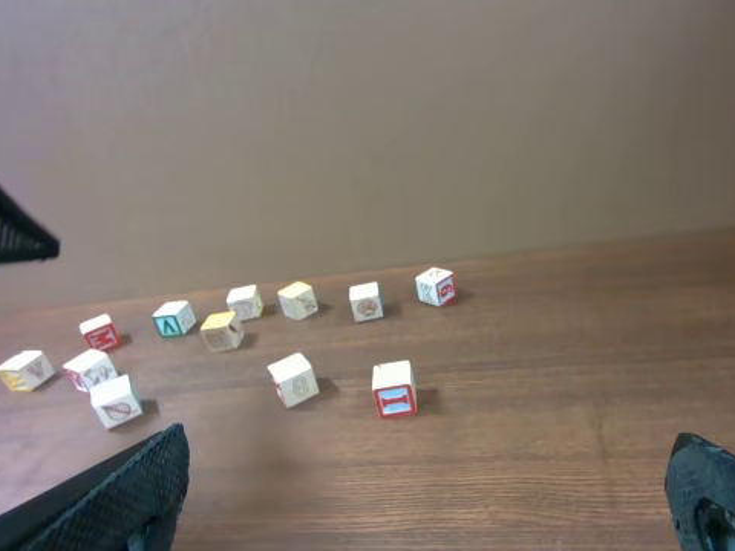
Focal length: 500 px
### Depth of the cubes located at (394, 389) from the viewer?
37.5 cm

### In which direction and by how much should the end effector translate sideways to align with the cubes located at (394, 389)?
left by 2.7 cm

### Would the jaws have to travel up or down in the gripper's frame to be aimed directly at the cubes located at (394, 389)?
down

